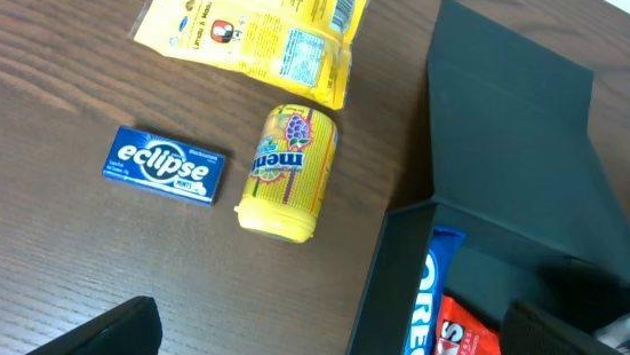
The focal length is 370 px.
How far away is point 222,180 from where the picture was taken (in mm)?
297

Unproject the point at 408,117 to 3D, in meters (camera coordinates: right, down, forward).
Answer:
(0.088, -0.056, 0.348)

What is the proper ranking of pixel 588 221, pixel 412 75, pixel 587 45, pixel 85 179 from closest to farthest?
pixel 85 179
pixel 588 221
pixel 412 75
pixel 587 45

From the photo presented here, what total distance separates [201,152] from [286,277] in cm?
11.6

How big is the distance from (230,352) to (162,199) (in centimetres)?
12.5

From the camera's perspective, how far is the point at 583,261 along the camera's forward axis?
26.8 centimetres

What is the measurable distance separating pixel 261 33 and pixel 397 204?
0.182 m

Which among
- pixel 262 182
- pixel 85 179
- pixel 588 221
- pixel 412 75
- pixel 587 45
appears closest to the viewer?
pixel 262 182

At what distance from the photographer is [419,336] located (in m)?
0.265

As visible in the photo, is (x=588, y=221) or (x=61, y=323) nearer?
(x=61, y=323)

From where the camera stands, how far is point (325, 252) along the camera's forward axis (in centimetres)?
30.5

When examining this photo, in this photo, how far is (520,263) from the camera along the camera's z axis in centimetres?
32.6

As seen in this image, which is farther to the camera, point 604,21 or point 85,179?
point 604,21

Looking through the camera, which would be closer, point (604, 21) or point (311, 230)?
point (311, 230)

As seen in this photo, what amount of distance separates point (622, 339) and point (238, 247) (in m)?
0.252

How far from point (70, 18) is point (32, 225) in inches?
6.30

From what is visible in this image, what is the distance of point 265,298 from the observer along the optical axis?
28.7 centimetres

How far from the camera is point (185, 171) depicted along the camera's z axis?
272 mm

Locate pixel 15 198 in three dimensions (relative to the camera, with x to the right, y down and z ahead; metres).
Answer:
(-0.208, 0.015, 0.263)

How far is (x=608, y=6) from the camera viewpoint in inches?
17.54

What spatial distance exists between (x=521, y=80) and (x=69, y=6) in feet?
1.392

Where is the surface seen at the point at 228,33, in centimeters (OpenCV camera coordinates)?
(-6.8, -11.2, 29.5)

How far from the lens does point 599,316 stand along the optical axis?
12.02 inches
